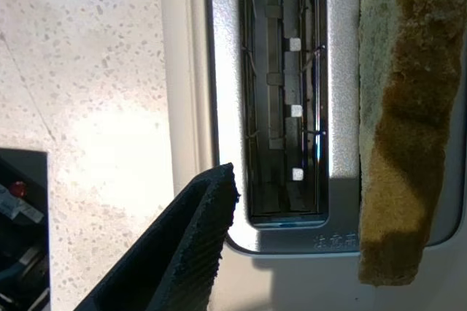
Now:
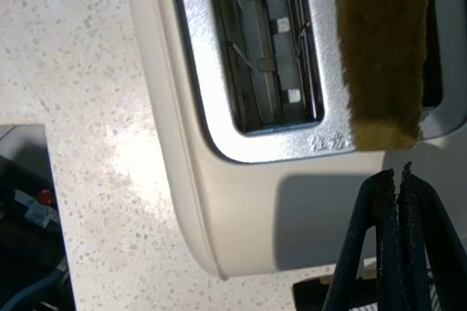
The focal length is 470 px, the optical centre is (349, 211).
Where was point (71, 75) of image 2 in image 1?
[81, 109]
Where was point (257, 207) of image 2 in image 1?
[257, 292]
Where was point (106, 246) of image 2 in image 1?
[90, 273]
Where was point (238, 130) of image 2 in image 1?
[249, 221]
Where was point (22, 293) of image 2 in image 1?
out of view
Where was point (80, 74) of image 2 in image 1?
[91, 109]
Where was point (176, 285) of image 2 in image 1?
out of view
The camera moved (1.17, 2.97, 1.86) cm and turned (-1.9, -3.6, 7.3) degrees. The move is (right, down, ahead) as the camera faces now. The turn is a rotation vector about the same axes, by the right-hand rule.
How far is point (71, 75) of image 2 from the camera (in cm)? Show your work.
Same point in image 1: (81, 109)
Lens distortion: small
Corrected for the turn = (81, 109) rotated by (1.9, 3.6, -7.3) degrees = (106, 129)
Disparity in y = 129 - 75 = 54 px
Pixels from centre = 129 - 211 = -82 px
Depth = (focal length * move down - pixels from centre * move ahead) / disparity = (470 * 2.97 - (-82) * 1.86) / 54 = (1395.9 - (-152.52)) / 54 = 1548.42 / 54 = 28.7 cm
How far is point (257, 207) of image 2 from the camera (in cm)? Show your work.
Same point in image 1: (257, 292)
Lens distortion: small
Corrected for the turn = (257, 292) rotated by (1.9, 3.6, -7.3) degrees = (298, 284)
Disparity in y = 284 - 207 = 77 px
Pixels from centre = 284 - 211 = 73 px
Depth = (focal length * move down - pixels from centre * move ahead) / disparity = (470 * 2.97 - 73 * 1.86) / 77 = (1395.9 - 135.78) / 77 = 1260.12 / 77 = 16.4 cm
